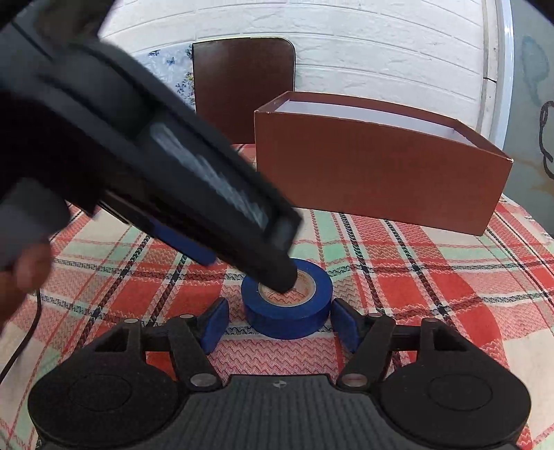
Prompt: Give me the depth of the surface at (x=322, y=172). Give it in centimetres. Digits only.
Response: 24.7

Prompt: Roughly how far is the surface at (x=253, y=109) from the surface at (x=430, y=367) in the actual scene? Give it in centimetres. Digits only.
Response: 52.6

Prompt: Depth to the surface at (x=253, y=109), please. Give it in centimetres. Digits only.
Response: 47.2

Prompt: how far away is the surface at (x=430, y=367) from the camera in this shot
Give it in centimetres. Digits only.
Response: 5.5

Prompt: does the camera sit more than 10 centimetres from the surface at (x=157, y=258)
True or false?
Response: true

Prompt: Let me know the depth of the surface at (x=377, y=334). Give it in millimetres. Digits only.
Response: 80

